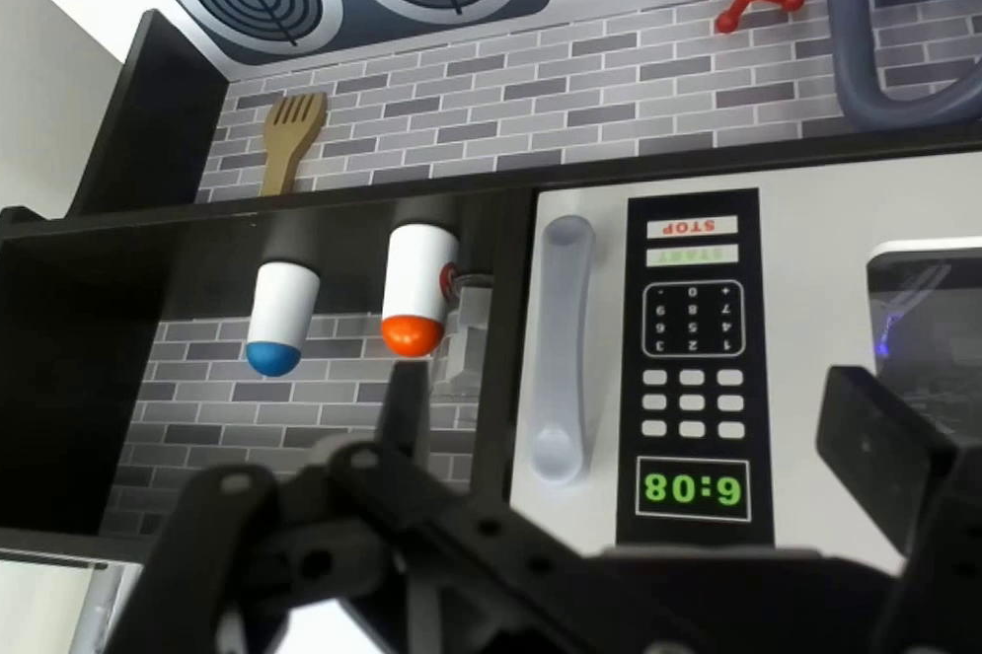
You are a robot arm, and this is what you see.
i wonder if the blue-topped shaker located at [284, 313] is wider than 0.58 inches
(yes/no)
yes
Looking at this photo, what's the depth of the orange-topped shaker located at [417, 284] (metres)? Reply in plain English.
The orange-topped shaker located at [417, 284] appears at a camera distance of 0.323 metres.
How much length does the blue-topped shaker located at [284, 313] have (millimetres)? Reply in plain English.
Lengthwise, the blue-topped shaker located at [284, 313] comes in at around 61 millimetres.
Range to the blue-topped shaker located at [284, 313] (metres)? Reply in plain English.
The camera sees the blue-topped shaker located at [284, 313] at a depth of 0.380 metres.
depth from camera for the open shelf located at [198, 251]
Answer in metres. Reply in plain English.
The distance from the camera to the open shelf located at [198, 251] is 0.389 metres.
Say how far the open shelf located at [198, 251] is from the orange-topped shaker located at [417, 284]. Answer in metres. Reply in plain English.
Measured in 3D, the distance from the open shelf located at [198, 251] to the orange-topped shaker located at [417, 284] is 0.142 metres.
